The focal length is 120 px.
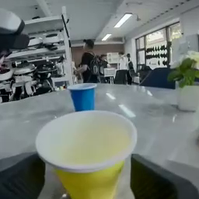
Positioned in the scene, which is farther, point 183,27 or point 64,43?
point 183,27

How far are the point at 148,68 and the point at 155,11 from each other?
6.694ft

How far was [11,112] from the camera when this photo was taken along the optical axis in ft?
1.206

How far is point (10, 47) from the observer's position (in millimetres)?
138

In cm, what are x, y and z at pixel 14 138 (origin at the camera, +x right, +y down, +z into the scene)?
(-18.2, 8.7, 20.9)

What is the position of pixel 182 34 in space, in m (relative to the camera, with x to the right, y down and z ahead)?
(2.307, -1.754, 2.633)

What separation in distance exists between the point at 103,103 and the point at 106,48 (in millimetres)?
5436

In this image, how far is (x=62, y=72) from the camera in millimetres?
1706

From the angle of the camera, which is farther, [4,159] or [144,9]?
[144,9]

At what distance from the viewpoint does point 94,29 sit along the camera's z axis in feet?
15.450

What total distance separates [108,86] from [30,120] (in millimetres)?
502

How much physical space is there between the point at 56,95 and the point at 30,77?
3.813 ft

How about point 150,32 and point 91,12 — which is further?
point 150,32

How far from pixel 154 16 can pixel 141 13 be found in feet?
2.229

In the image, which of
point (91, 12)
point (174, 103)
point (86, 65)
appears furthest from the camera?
point (91, 12)

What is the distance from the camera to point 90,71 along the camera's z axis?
6.877 ft

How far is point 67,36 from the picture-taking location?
4.586 feet

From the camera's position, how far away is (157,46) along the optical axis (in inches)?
180.27

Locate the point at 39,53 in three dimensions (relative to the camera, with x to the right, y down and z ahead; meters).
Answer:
(-0.832, -0.647, 1.434)

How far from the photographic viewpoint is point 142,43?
5115mm

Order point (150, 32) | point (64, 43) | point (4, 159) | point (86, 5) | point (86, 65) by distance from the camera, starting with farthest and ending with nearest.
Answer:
point (150, 32), point (86, 5), point (86, 65), point (64, 43), point (4, 159)

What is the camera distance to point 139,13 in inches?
134.16

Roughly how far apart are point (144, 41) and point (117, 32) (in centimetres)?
143.4
